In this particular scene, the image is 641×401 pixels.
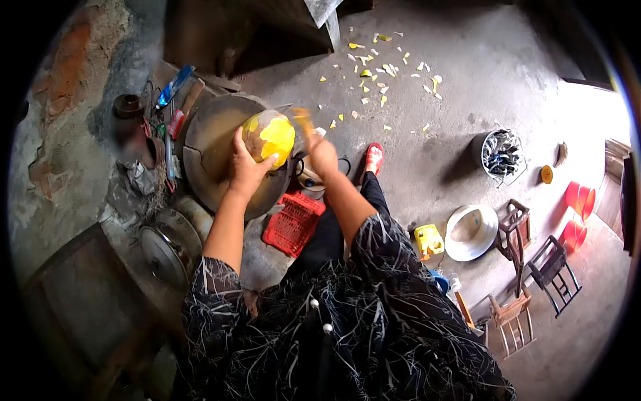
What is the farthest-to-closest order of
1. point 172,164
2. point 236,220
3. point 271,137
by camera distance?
1. point 172,164
2. point 271,137
3. point 236,220

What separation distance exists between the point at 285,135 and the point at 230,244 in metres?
0.236

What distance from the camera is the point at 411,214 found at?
3.926 ft

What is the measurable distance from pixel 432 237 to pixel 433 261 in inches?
13.59

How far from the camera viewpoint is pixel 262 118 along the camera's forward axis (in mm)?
378

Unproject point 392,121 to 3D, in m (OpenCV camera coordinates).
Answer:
(0.379, -0.447, 1.004)

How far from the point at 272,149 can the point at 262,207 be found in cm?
19.2

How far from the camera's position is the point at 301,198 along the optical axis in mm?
1218

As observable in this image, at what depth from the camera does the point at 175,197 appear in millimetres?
604

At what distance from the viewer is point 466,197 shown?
1.090 metres

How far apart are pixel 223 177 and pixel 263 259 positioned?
77.2 cm

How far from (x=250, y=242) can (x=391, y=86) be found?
1.229 m

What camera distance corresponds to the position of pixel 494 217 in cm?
99.1

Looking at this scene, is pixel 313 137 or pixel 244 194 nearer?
pixel 244 194

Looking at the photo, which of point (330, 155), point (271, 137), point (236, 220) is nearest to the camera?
point (236, 220)

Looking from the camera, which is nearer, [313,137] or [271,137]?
[271,137]

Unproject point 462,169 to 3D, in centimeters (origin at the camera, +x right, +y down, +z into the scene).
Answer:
(84.9, -21.1, 102.9)

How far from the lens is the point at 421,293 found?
0.214 metres

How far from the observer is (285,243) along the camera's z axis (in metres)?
1.386

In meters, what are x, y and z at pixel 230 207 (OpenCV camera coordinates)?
(-0.163, 0.005, 0.339)

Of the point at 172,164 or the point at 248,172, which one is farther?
the point at 172,164

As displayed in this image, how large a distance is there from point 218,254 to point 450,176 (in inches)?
48.81

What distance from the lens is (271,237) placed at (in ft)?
4.264
